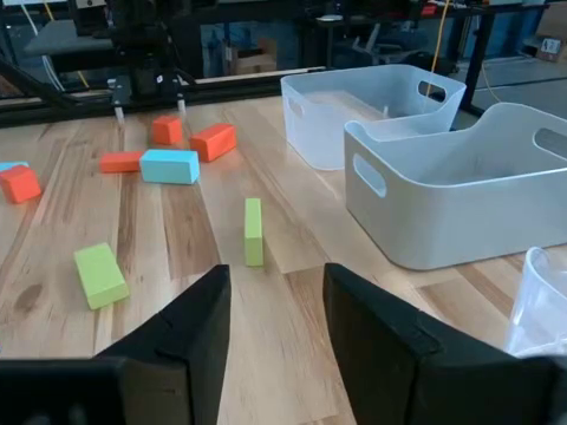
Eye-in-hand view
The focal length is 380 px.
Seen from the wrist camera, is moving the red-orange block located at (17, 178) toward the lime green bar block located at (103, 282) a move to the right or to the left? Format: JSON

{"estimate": "right"}

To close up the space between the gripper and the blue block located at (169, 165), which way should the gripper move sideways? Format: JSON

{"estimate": "left"}

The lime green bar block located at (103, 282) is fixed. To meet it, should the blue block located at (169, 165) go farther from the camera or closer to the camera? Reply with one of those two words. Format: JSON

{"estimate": "closer"}

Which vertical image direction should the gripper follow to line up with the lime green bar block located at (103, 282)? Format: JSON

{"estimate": "down"}

